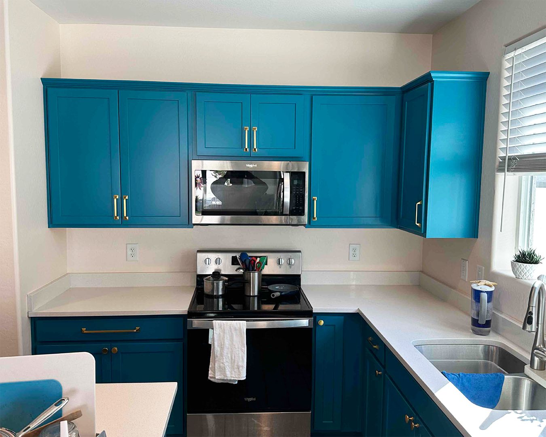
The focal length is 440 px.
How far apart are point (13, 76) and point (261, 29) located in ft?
4.94

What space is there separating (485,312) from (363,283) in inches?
43.9

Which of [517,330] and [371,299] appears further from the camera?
[371,299]

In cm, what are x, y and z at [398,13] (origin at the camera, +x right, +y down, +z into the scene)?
(74, -121, 258)

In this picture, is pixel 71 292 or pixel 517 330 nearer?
pixel 517 330

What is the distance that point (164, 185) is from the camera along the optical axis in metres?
2.68

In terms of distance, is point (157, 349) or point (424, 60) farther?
point (424, 60)

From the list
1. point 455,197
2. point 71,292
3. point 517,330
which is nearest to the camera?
point 517,330

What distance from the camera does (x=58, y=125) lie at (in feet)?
8.52

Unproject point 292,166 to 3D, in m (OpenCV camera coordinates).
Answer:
(0.12, -0.31, 2.64)

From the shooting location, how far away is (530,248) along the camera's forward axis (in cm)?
212

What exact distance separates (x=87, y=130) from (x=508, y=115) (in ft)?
7.55

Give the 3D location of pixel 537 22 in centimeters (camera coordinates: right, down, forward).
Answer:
(115, -85, 190)

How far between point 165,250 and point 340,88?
61.9 inches

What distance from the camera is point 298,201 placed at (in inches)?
105

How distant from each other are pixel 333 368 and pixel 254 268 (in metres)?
0.76

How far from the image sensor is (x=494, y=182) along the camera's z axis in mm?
2199

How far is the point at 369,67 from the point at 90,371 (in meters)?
2.62

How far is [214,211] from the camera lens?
2633mm

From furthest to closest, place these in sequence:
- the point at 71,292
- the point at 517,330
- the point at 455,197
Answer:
the point at 71,292, the point at 455,197, the point at 517,330

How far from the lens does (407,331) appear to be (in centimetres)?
213

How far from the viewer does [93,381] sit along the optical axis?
107cm

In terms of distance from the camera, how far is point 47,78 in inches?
100
